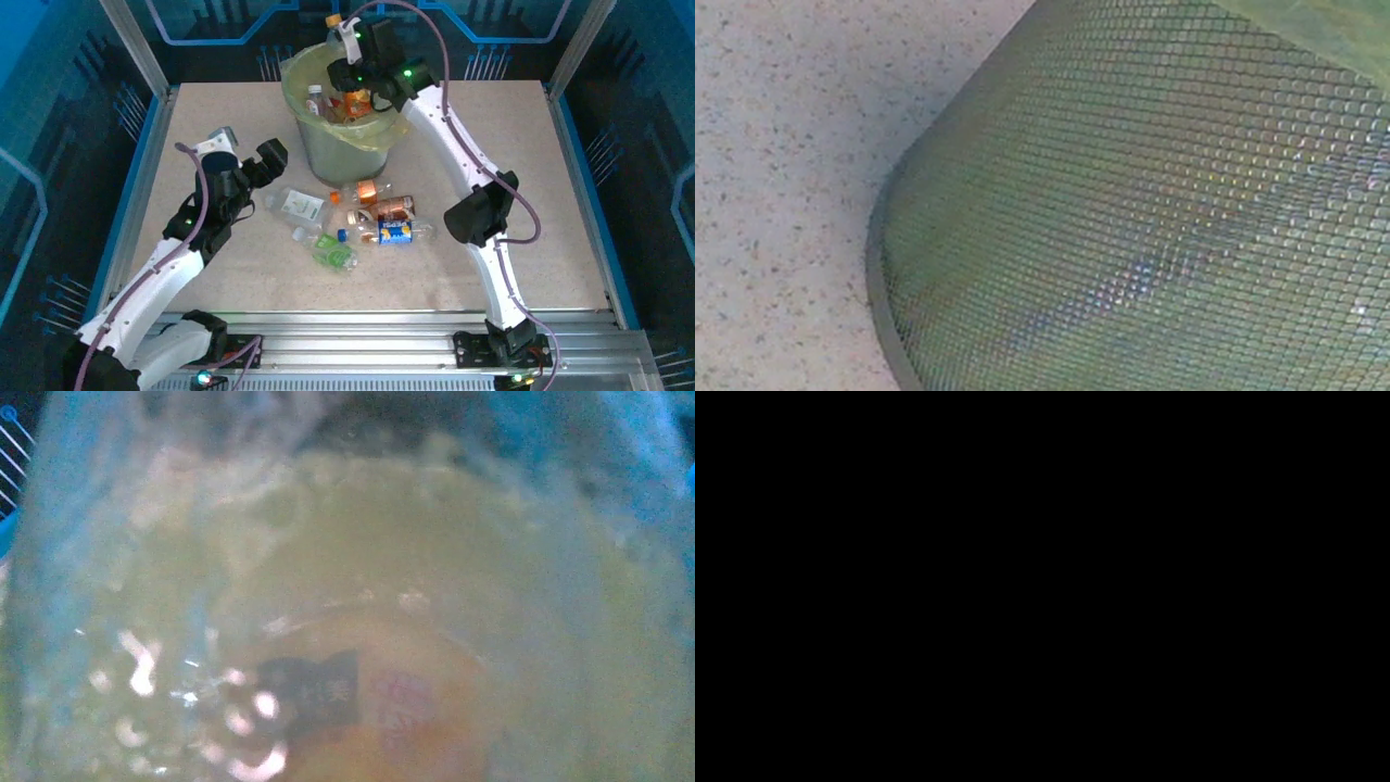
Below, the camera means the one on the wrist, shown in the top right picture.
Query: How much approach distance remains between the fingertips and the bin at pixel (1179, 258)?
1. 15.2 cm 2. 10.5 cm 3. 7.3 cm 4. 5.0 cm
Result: 2. 10.5 cm
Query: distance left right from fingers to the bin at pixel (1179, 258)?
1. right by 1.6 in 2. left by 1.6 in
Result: 1. right by 1.6 in
